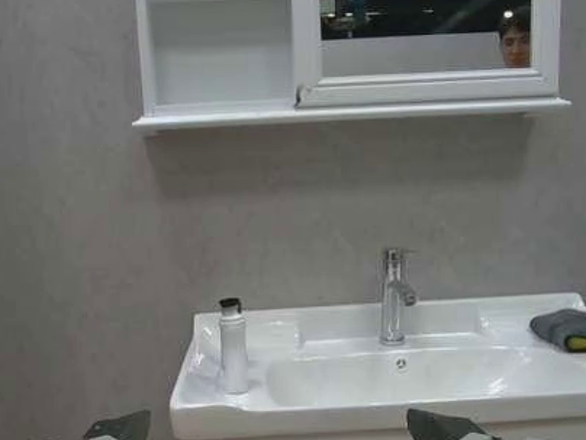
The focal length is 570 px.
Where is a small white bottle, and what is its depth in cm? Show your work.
Pixel: (235, 347)
Opposite edges: (231, 298), (235, 392)
Span in pixels = sqrt((235 - 231)^2 + (392 - 298)^2) = 94 px
Physical span ≈ 14.9 cm
Depth = focal length * physical span / span in pixels = 570 * 14.9 / 94 = 90.4 cm
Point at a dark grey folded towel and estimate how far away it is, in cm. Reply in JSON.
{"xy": [572, 328], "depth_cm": 101.3}
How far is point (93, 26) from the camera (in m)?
1.090
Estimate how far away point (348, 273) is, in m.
1.177
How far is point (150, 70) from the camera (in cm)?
101.2
